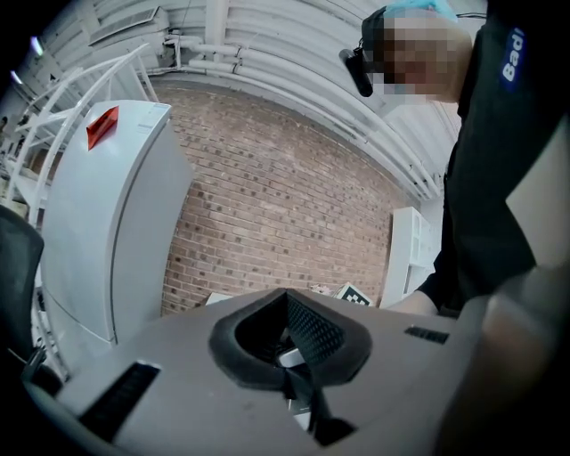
How far off is the spot at (405, 248) from whoever took this picture?
roughly 127.4 cm

How far does the camera sit from the spot at (201, 179)?
roughly 86.5 cm

Distance of the spot at (339, 164) from the lens?
roughly 132.4 cm

Less than 47 cm from the camera: is that where the spot at (289, 116) is? Answer yes or no.
no

What's the camera's distance to the spot at (317, 161)?
roughly 121.8 cm

What's the distance to the spot at (286, 250) from the camera position?
roughly 103.7 cm

how far between the spot at (289, 116) and the spot at (308, 261)
roughly 145.1 cm

